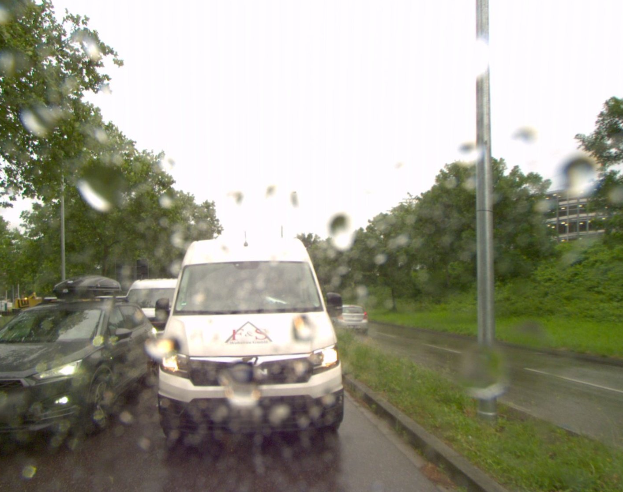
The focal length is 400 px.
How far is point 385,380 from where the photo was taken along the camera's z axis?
6.03 m

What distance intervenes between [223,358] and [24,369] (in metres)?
2.34

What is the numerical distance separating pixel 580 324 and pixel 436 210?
30.4 ft

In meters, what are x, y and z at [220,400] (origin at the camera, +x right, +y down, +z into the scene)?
(-0.90, 1.48, 3.62)

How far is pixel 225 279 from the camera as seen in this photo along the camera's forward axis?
5.14 m

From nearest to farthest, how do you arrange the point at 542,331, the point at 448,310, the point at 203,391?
1. the point at 203,391
2. the point at 542,331
3. the point at 448,310

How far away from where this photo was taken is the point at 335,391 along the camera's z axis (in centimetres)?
392

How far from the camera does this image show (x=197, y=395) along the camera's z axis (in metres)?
3.47

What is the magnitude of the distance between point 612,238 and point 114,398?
49.0 feet

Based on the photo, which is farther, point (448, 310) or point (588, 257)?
point (448, 310)

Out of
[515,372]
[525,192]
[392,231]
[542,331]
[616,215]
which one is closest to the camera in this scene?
[515,372]

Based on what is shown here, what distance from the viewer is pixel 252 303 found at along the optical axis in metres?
6.04

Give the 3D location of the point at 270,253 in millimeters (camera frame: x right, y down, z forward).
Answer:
(-636, 117, 5677)

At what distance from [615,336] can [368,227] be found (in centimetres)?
2737

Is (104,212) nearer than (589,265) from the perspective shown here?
Yes

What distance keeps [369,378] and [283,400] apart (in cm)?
396

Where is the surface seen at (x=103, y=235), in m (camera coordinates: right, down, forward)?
(-13.40, -0.69, 24.16)

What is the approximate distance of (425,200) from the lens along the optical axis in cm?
2581

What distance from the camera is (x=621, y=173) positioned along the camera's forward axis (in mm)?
14102

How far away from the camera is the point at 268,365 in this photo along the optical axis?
3682mm

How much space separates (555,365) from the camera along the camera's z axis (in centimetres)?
1404

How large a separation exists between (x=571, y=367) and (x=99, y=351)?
13830mm

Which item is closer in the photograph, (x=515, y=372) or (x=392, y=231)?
(x=515, y=372)
